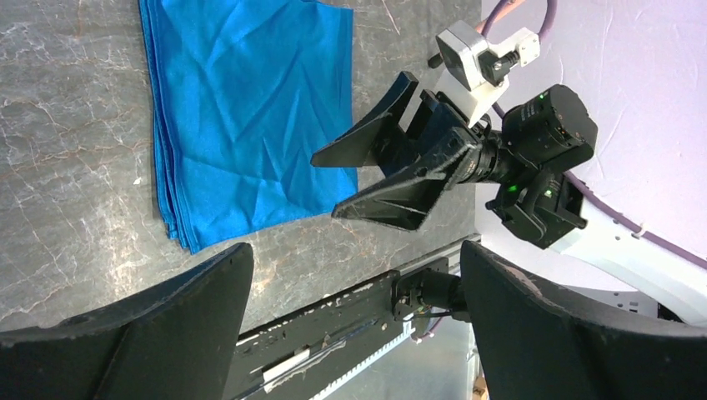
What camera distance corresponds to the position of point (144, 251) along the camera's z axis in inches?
11.36

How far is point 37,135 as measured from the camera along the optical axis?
232 millimetres

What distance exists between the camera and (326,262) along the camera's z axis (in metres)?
0.461

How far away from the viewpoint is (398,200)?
300 mm

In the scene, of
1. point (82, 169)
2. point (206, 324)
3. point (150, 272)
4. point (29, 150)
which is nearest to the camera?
point (206, 324)

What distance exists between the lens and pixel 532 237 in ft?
1.194

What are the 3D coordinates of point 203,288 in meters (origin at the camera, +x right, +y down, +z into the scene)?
(-0.043, 0.024, 0.100)

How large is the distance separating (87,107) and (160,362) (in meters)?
0.249

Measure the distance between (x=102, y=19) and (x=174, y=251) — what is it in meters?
0.182

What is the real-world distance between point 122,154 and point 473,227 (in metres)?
0.755

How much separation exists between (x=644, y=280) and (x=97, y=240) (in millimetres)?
498

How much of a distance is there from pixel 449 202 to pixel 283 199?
0.446 metres

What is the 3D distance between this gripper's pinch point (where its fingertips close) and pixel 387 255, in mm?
431

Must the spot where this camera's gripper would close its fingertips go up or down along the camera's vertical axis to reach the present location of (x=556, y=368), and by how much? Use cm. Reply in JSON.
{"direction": "down", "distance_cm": 1.7}

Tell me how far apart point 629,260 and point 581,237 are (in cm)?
5.4

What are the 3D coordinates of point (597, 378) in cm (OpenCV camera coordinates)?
(4.2, 3.1, 6.2)

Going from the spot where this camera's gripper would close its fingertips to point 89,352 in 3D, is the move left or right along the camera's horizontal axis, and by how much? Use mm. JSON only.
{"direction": "left", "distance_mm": 42}

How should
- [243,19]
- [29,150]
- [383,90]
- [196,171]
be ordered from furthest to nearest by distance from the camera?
[383,90] > [243,19] > [196,171] > [29,150]

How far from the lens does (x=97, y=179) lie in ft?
0.851

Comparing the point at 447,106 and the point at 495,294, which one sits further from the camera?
the point at 447,106

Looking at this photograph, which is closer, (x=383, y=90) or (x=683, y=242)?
(x=383, y=90)

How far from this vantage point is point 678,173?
648mm

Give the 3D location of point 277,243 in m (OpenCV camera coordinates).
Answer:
(-0.090, 0.047, 0.396)

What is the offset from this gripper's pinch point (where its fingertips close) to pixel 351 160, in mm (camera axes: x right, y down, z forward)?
(-6, -59, 204)

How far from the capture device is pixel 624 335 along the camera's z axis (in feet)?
0.184

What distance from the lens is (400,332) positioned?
0.620 meters
